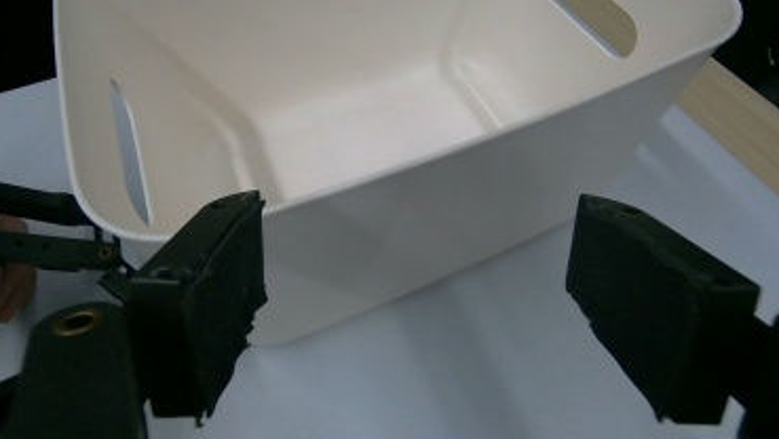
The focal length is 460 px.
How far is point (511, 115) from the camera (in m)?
0.336
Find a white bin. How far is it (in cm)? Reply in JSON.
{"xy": [351, 72], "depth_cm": 34.5}
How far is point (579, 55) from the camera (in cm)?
27.2
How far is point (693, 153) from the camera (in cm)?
32.9
